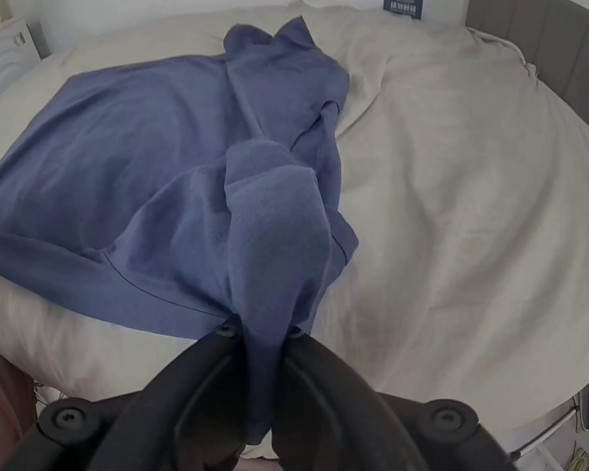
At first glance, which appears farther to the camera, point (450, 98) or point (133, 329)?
point (450, 98)

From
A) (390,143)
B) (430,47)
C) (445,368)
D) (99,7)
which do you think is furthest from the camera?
(99,7)

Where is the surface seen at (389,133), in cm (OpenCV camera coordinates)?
(10.7, -10.8, 25.7)

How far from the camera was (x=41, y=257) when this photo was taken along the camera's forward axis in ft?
0.49

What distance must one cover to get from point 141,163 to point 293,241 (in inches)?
7.92

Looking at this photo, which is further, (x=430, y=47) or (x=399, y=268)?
(x=430, y=47)

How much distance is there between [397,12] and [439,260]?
3.774ft

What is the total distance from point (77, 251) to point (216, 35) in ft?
1.82

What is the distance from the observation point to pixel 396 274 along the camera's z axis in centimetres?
17.6

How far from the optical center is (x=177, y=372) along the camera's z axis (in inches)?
2.63

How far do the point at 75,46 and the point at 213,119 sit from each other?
122.9 cm

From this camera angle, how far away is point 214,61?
0.34m

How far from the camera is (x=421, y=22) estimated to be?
62.7cm

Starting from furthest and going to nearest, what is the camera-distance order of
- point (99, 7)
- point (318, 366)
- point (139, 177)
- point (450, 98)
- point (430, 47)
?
point (99, 7), point (430, 47), point (450, 98), point (139, 177), point (318, 366)

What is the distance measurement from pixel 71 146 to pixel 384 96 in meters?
0.42

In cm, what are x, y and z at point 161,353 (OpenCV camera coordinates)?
(-8.5, 8.1, 14.6)

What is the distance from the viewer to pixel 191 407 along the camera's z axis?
55 millimetres

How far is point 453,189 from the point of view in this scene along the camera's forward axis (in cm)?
21.4

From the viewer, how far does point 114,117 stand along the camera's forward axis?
267 millimetres

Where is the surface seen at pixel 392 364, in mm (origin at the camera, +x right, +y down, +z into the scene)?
(63, 82, 145)

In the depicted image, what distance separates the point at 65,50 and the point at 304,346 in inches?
56.41

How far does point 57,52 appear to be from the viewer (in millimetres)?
651

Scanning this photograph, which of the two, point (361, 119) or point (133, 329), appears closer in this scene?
point (133, 329)
